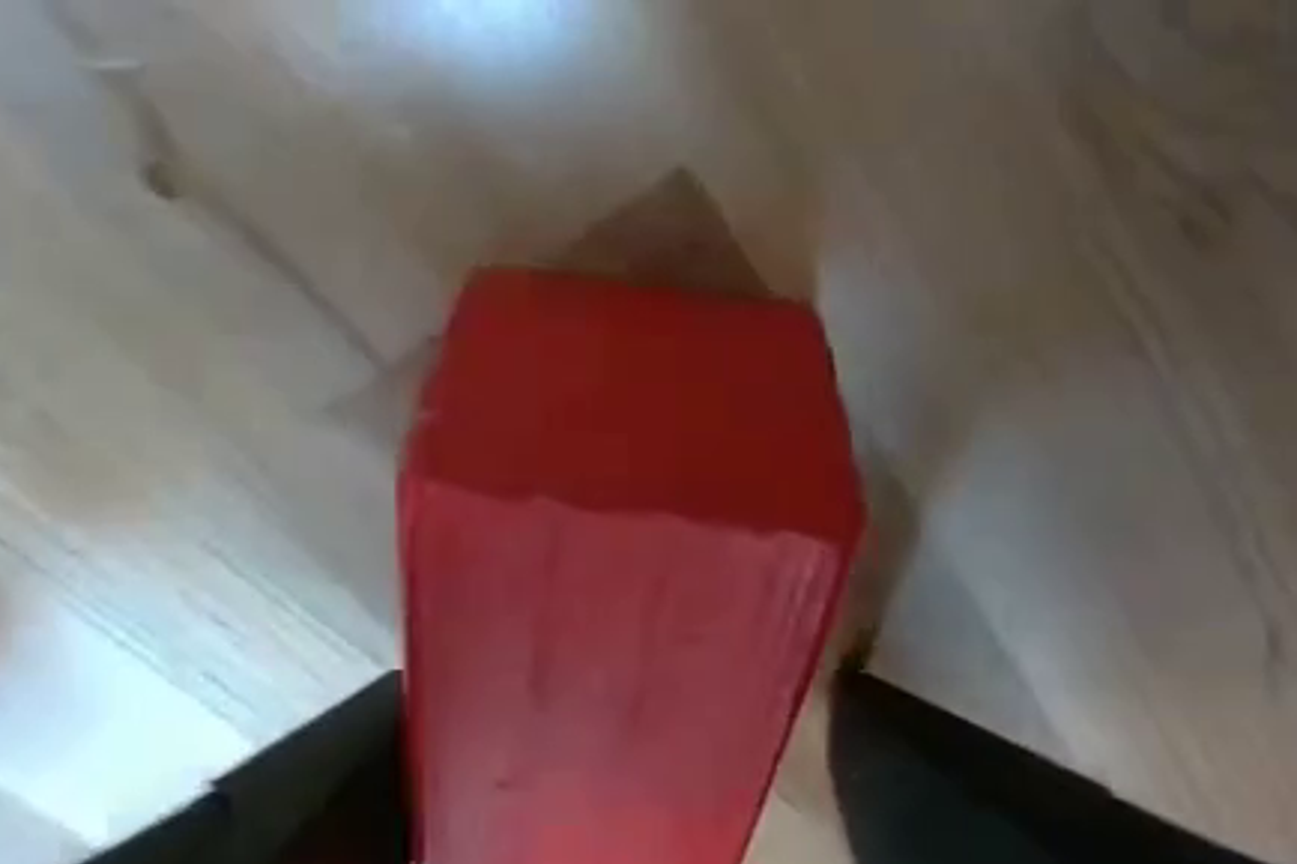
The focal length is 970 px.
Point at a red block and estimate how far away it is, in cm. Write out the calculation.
Position in the image: (623, 599)
Endpoints: (404, 599), (822, 651)
Apparent size = √((822 − 404)² + (651 − 599)²) = 421 px
True size ≈ 3.2 cm
Depth = focal length × true size ÷ apparent size = 970 × 3.2 ÷ 421 = 7.4 cm
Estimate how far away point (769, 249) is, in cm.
7.9
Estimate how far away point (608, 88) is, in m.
0.071
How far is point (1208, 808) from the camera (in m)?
0.128
